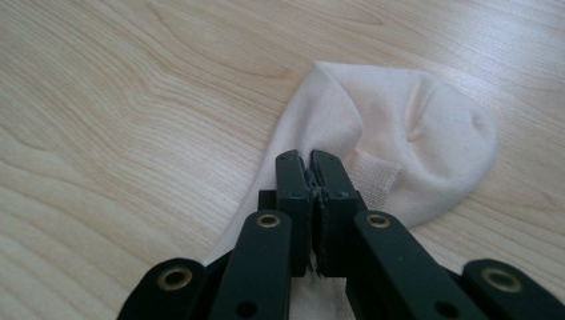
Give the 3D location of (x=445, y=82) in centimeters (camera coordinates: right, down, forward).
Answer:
(8.1, -3.9, 14.3)

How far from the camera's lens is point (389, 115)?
0.119 metres

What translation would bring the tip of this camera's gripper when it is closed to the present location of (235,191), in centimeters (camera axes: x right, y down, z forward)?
(-2.8, 0.6, 0.4)

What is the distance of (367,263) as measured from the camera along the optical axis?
0.061 metres

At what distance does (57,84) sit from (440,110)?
179 mm

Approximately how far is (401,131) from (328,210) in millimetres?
62

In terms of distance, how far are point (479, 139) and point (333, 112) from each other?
6.3 centimetres

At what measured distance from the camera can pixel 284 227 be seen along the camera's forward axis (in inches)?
2.60

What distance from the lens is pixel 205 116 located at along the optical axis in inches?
5.24

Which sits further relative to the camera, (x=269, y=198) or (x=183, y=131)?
(x=183, y=131)

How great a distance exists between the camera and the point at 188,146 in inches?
4.97

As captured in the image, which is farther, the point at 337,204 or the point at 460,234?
the point at 460,234

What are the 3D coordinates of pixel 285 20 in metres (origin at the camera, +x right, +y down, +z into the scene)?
(0.002, -0.078, 0.163)

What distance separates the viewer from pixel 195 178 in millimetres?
119

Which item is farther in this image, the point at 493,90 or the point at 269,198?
the point at 493,90

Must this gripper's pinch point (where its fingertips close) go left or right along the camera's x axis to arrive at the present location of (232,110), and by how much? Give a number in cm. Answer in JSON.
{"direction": "left", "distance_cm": 3.2}

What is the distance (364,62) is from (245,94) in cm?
6.3

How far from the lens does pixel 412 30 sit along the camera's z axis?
160mm

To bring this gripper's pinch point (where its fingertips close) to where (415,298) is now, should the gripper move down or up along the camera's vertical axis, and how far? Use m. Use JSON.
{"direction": "down", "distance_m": 0.016}

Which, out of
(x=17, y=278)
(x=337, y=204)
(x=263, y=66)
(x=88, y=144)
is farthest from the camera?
(x=263, y=66)

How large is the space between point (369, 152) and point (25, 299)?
0.128m

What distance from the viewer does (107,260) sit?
105 millimetres

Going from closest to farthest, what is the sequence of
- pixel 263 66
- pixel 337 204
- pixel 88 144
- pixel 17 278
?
pixel 337 204 < pixel 17 278 < pixel 88 144 < pixel 263 66

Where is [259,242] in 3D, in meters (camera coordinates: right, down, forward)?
(-0.005, 0.018, 0.062)

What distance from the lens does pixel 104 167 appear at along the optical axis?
121 millimetres

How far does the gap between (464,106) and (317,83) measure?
66mm

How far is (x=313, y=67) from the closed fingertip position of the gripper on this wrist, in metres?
0.045
